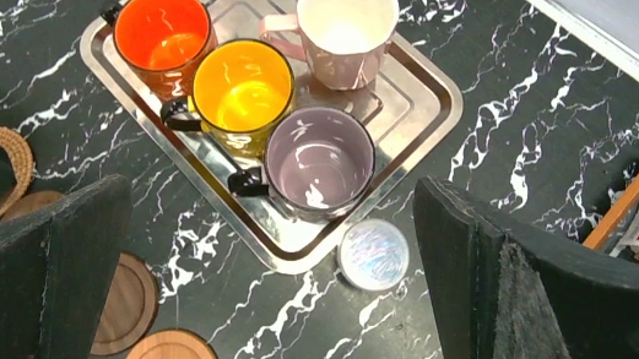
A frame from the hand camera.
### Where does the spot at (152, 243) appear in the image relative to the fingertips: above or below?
The spot at (152, 243) appears below the fingertips in the image.

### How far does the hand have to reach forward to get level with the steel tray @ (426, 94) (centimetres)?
I'd say 25.8cm.

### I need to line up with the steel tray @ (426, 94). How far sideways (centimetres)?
14.4cm right, more or less.

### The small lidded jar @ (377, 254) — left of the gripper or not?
No.

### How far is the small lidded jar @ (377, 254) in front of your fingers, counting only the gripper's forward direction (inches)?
About 3.5in along the axis.

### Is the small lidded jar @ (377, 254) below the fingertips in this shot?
Yes.

